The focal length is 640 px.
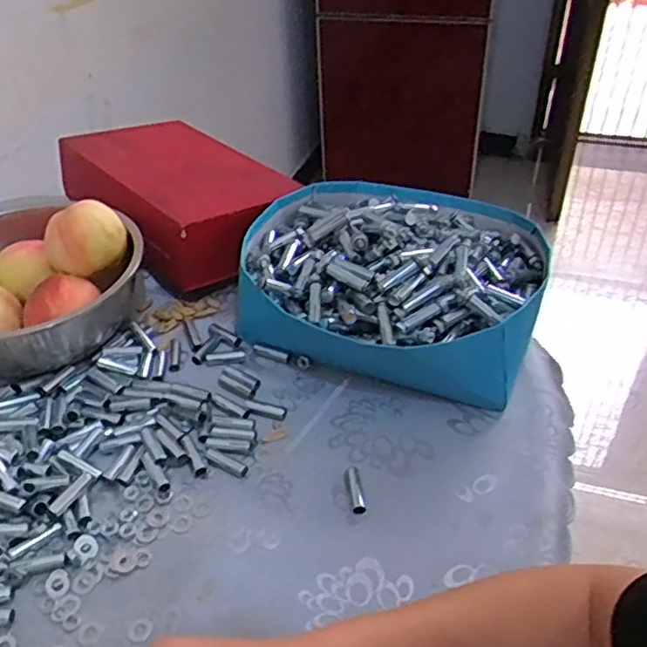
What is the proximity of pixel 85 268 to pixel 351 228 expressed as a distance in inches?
10.73

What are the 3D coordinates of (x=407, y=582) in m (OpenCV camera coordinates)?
(0.061, 0.188, 0.466)

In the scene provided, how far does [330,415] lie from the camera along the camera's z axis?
59.1 centimetres

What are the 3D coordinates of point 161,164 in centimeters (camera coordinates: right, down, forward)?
(-20.1, -19.8, 80.0)

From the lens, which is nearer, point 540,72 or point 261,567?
point 261,567

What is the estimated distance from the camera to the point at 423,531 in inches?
19.48

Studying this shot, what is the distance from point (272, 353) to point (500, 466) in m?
0.248

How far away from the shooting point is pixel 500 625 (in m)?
0.380

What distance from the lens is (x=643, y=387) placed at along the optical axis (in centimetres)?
166.8

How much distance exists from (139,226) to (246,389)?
23.6 centimetres

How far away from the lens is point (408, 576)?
469 millimetres

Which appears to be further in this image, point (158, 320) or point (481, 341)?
point (158, 320)

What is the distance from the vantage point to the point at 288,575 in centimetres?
47.4

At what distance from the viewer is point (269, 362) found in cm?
65.3

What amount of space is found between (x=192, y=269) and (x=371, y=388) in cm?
23.7

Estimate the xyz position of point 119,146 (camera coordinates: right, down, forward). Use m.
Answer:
(-0.265, -0.230, 0.835)

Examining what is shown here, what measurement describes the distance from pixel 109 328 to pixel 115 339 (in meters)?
0.014

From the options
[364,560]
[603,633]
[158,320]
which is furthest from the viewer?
[158,320]

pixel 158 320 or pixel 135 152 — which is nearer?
pixel 158 320

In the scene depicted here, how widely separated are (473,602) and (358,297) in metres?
0.276

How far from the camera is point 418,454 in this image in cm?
55.3

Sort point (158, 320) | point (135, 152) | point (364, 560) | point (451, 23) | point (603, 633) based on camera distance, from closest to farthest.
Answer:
point (603, 633) → point (364, 560) → point (158, 320) → point (135, 152) → point (451, 23)

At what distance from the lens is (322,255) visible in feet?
2.006
